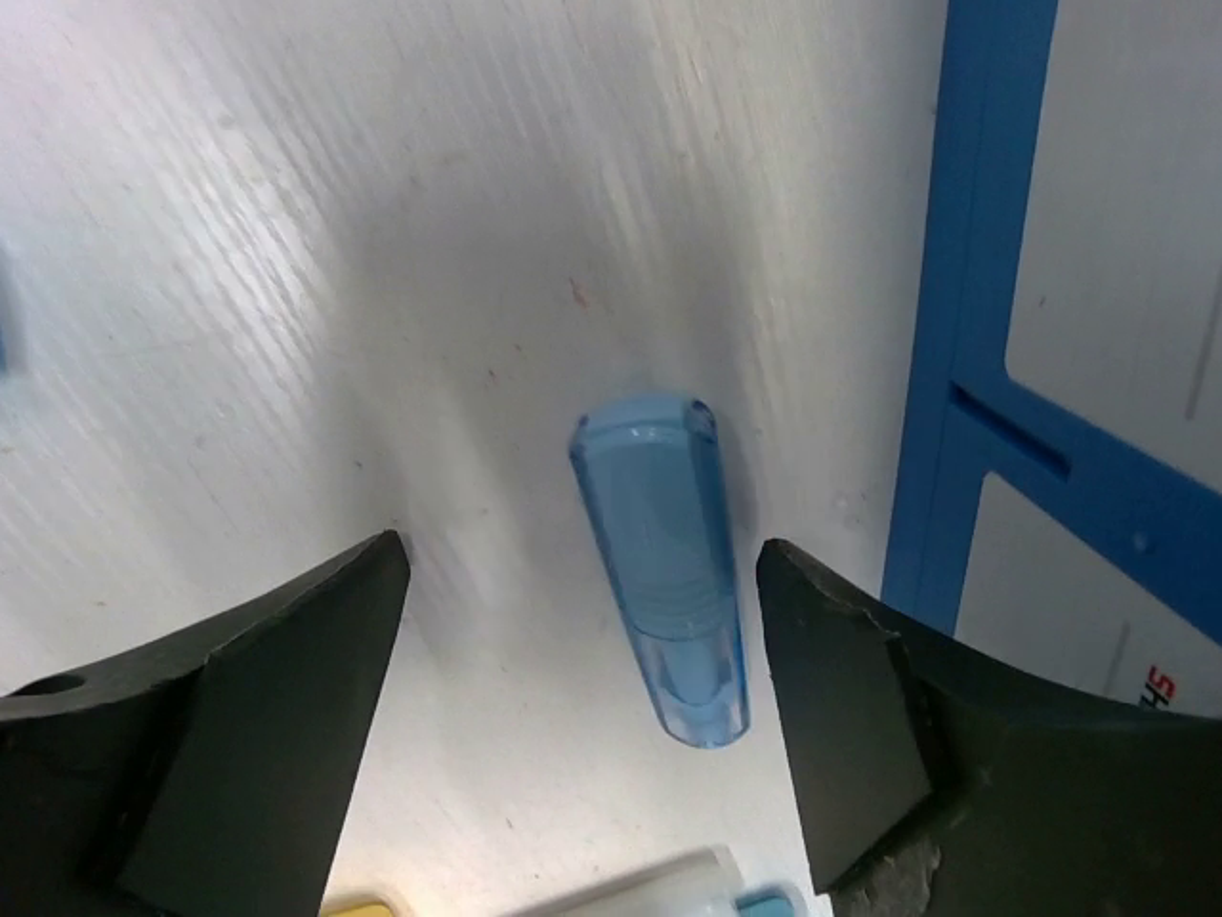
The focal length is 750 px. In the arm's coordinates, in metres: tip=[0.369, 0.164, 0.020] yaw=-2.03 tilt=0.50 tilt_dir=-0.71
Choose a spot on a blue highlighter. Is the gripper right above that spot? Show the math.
Blue highlighter: pixel (646, 457)
Going straight down, the gripper lands at: (577, 539)
Gap right in the picture ~ 0.012 m
Gap up in the picture ~ 0.023 m
Picture right, in the arm's axes = (cos(yaw), sin(yaw)) = (cos(-2.03), sin(-2.03)) = (-0.443, -0.896)
Picture up, in the arm's axes = (-sin(yaw), cos(yaw)) = (0.896, -0.443)
Move = gap right * picture right + gap up * picture up = 0.012 * (-0.443, -0.896) + 0.023 * (0.896, -0.443) = (0.015, -0.021) m
Target = tip + move = (0.369, 0.164) + (0.015, -0.021) = (0.384, 0.143) m
Length of the move = sqrt(0.015**2 + (-0.021)**2) = 0.026 m
Lined up (within 0.02 m)? 0.026 >= 0.02, so no
